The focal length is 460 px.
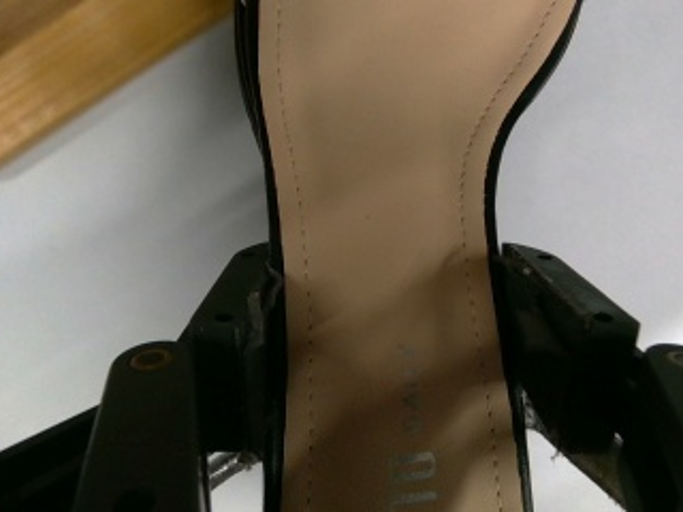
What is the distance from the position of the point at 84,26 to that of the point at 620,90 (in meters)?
0.165

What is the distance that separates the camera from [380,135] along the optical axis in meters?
0.087

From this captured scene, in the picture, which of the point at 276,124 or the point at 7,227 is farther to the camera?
the point at 7,227

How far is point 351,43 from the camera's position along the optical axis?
0.279ft

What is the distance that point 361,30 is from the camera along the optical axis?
0.085 m

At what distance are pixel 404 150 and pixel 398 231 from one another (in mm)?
15

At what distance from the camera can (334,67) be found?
8.5cm

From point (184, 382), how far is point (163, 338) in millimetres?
104

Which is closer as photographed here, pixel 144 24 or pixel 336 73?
pixel 336 73

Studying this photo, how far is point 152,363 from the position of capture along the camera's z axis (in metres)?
0.066

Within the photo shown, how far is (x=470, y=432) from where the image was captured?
8.1cm

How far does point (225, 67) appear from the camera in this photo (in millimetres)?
141

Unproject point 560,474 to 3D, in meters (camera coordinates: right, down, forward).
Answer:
(0.088, 0.088, 0.183)

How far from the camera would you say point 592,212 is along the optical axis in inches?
6.28

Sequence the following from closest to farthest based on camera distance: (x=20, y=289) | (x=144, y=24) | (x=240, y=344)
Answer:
(x=240, y=344) < (x=144, y=24) < (x=20, y=289)

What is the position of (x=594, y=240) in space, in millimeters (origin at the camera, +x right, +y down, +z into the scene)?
(90, -6, 162)

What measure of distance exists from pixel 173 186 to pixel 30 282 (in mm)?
55

